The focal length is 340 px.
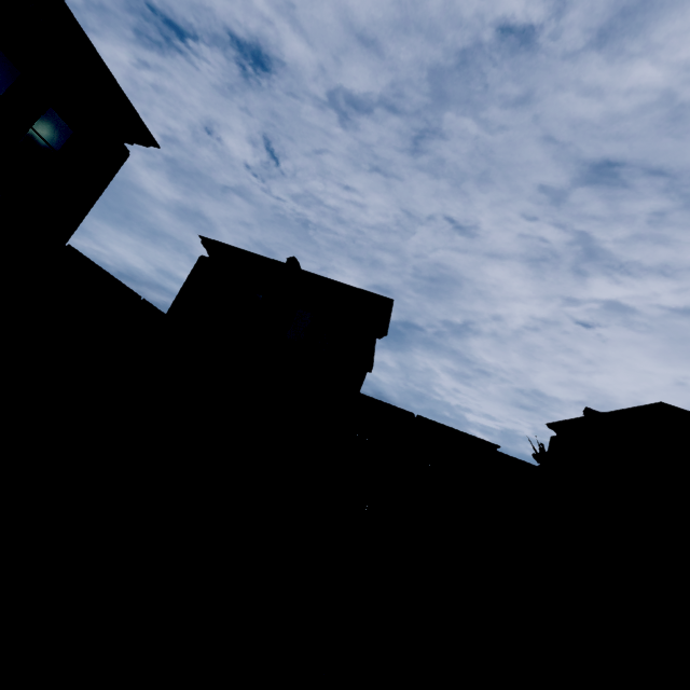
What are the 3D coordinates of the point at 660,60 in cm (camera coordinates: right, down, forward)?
(6410, -5774, 7012)

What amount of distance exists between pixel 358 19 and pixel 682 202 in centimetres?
8207

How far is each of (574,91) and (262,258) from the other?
94.6 meters

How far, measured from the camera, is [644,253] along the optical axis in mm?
76562

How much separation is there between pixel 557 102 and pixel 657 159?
24.2 metres

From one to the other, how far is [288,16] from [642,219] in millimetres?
91975

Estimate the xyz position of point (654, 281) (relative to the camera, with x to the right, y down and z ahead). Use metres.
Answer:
(68.28, -13.89, 76.00)

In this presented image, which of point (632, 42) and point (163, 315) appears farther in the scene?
point (632, 42)

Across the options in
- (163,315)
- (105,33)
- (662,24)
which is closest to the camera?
(163,315)

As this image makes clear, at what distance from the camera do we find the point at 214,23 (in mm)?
78500

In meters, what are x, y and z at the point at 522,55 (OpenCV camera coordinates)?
(39.74, -64.87, 77.31)

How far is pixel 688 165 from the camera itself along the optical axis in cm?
7188

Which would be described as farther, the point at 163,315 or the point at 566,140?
the point at 566,140

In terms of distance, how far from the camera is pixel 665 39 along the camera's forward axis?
69.0 meters

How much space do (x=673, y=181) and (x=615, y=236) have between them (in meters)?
14.0

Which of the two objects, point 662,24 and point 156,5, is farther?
point 156,5

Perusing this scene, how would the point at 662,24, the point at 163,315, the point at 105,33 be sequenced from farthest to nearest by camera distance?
the point at 105,33, the point at 662,24, the point at 163,315

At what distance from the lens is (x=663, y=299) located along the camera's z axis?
75562 millimetres

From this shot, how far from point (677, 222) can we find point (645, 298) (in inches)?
653

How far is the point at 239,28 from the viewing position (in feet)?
261

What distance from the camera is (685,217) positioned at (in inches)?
2884

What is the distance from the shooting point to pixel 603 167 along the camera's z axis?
77.8m

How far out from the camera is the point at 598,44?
239ft
